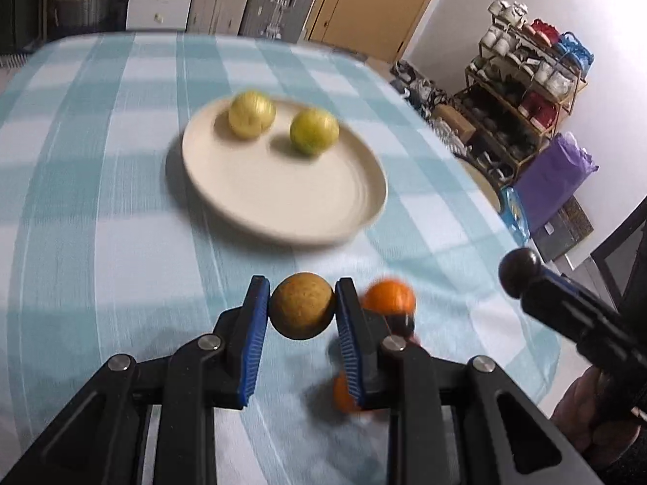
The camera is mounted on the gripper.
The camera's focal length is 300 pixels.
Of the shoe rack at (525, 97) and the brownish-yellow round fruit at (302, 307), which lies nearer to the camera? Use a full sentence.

In this photo, of the shoe rack at (525, 97) and the brownish-yellow round fruit at (302, 307), the one closer to the camera is the brownish-yellow round fruit.

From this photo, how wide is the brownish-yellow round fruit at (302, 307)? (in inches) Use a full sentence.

In reality, the brownish-yellow round fruit at (302, 307) is 1.1 in wide.

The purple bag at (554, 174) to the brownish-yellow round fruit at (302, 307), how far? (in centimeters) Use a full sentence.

Between the purple bag at (554, 174) and the brownish-yellow round fruit at (302, 307), the distance is 161.5 cm.

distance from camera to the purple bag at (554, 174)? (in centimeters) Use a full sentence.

The purple bag at (554, 174) lies at roughly 109.7 cm from the camera.

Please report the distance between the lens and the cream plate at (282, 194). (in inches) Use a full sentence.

The cream plate at (282, 194) is at a depth of 10.7 in.

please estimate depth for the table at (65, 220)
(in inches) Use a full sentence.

The table at (65, 220) appears at a camera distance of 7.2 in.

